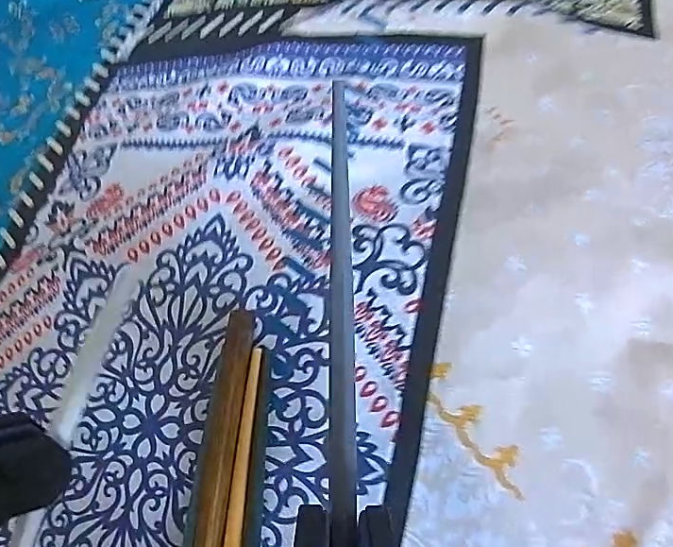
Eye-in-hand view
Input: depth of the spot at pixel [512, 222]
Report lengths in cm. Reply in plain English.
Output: Approximately 18 cm.
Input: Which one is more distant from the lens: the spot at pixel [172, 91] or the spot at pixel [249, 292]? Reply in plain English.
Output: That's the spot at pixel [172, 91].
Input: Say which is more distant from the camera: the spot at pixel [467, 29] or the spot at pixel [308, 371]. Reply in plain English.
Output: The more distant is the spot at pixel [467, 29].
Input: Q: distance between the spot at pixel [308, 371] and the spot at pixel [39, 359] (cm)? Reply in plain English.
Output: It's about 10 cm.
